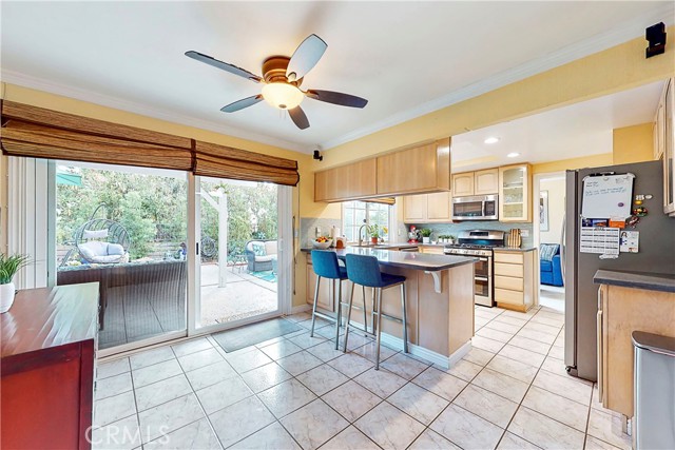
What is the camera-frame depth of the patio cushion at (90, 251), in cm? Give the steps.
Edges: (77, 247), (107, 243)
Actual span across the line of sight ~ 27.9 cm
Span in pixels = sqrt((107 - 77)**2 + (247 - 243)**2) = 30 px
Focal length ~ 260 px
Distance from the camera = focal length * actual span / span in pixels = 260 * 27.9 / 30 = 241.8 cm
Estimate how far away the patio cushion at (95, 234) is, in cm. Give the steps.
Edges: (83, 235), (108, 233)
Actual span across the line of sight ~ 23.4 cm
Span in pixels = sqrt((108 - 83)**2 + (235 - 233)**2) = 25 px
Distance from the camera = focal length * actual span / span in pixels = 260 * 23.4 / 25 = 243.4 cm
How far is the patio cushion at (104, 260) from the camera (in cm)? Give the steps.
Edges: (87, 260), (123, 259)
Actual span across the line of sight ~ 34.1 cm
Span in pixels = sqrt((123 - 87)**2 + (260 - 259)**2) = 36 px
Distance from the camera = focal length * actual span / span in pixels = 260 * 34.1 / 36 = 246.3 cm
